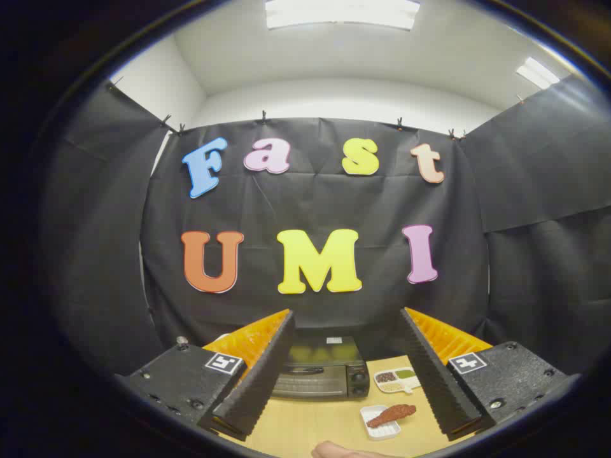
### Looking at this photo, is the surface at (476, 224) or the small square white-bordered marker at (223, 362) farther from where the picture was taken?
Comparing how far the surface at (476, 224) and the small square white-bordered marker at (223, 362) are from the camera, the farther is the surface at (476, 224).

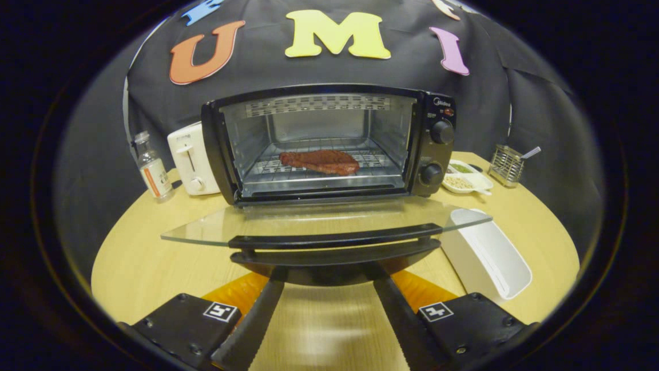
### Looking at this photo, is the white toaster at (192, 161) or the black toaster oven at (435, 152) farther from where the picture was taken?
Comparing how far the white toaster at (192, 161) and the black toaster oven at (435, 152) are from the camera, the farther is the white toaster.

